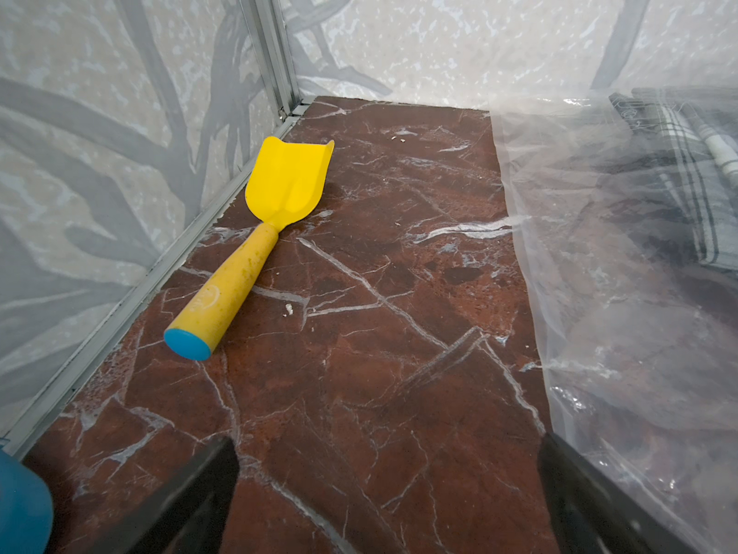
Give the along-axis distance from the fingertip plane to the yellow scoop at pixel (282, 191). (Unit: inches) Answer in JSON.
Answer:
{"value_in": 7.6}
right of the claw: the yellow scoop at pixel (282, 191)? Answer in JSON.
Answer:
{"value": false}
